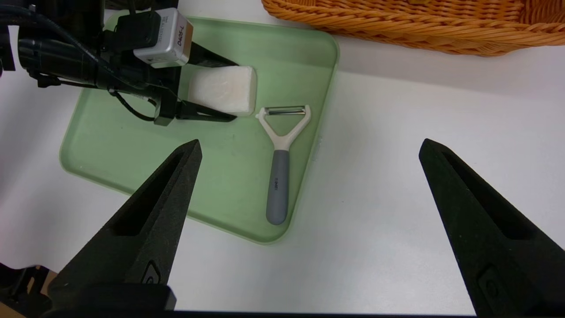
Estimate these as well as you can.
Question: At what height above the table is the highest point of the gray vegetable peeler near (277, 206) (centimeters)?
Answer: 2.1

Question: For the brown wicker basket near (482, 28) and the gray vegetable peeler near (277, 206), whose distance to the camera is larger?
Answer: gray vegetable peeler

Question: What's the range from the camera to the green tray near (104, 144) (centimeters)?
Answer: 42.7

